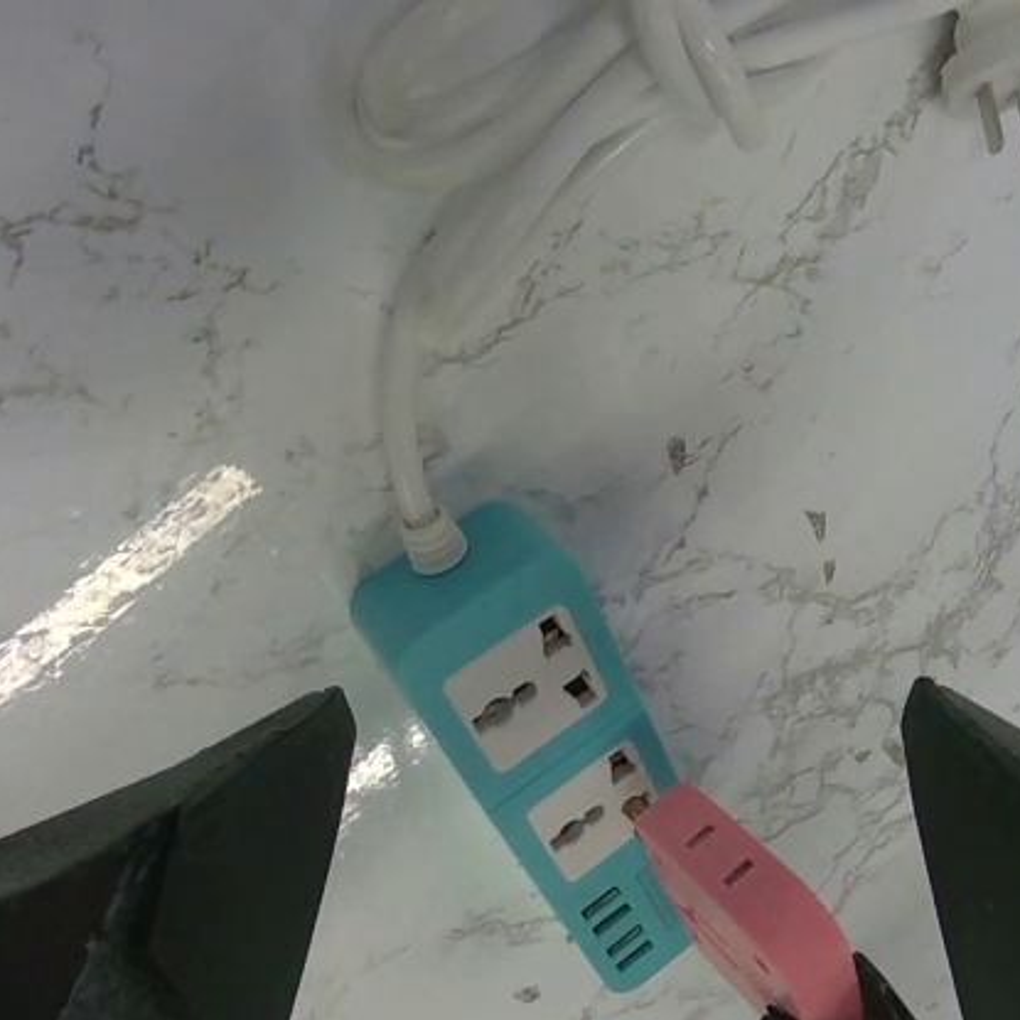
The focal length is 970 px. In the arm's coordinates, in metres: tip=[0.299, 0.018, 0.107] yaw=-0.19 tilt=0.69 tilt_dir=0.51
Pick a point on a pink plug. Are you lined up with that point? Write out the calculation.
Pink plug: at (770, 935)
Spot straight below the gripper: (424, 537)
Error right in the picture ≈ 0.035 m
Error up in the picture ≈ -0.067 m
Picture right, in the arm's axes = (cos(yaw), sin(yaw)) = (cos(-0.19), sin(-0.19)) = (0.982, -0.189)
Picture up, in the arm's axes = (-sin(yaw), cos(yaw)) = (0.189, 0.982)
Move = error right × picture right + error up × picture up = 0.035 × (0.982, -0.189) + (-0.067) × (0.189, 0.982) = (0.022, -0.072) m
Goal = tip + move = (0.299, 0.018) + (0.022, -0.072) = (0.321, -0.054) m
Distance to move = √(0.022² + (-0.072)²) = 0.075 m
Lined up (within 0.02 m)? 0.075 ≥ 0.02, so no
